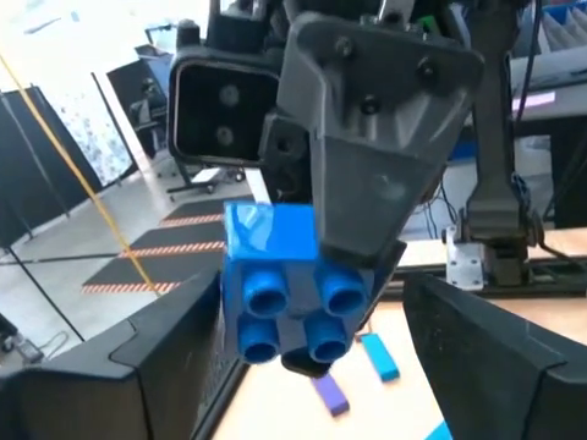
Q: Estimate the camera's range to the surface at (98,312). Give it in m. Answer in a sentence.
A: The surface at (98,312) sits 2.61 meters from the camera.
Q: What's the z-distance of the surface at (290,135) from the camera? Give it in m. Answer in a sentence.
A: The surface at (290,135) is at a depth of 0.16 meters.
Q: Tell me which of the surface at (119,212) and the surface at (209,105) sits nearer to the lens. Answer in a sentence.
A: Weighing the surface at (119,212) against the surface at (209,105) for camera distance, the nearer is the surface at (209,105).
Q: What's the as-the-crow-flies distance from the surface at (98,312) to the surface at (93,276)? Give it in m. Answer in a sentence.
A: The vector from the surface at (98,312) to the surface at (93,276) has a length of 0.64 meters.
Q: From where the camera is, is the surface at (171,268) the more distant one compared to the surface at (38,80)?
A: No
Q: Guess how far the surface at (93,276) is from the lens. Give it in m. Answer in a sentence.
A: Measured from the camera, the surface at (93,276) is 3.15 meters away.
